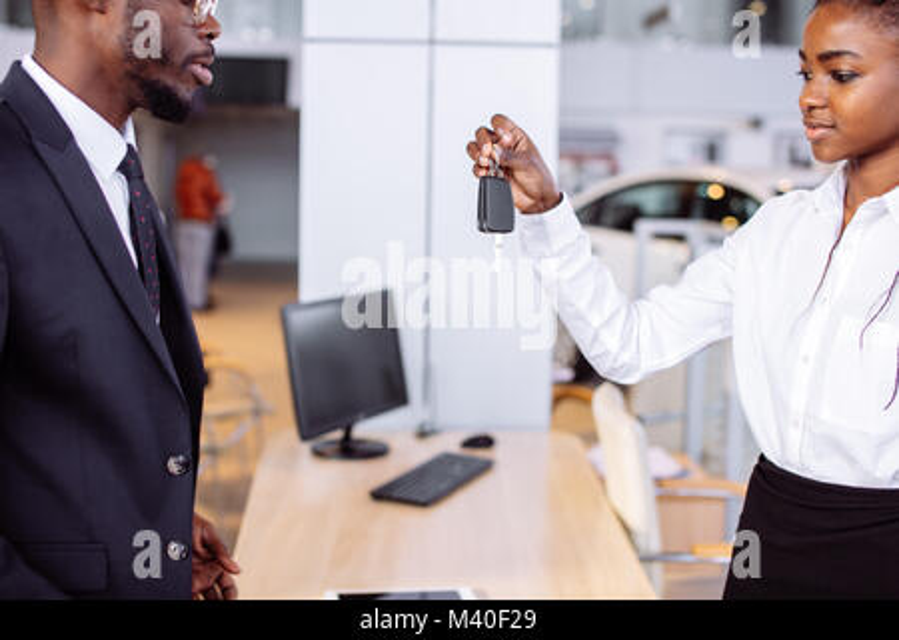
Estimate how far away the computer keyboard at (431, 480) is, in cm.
241.0
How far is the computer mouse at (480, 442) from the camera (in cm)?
276.2
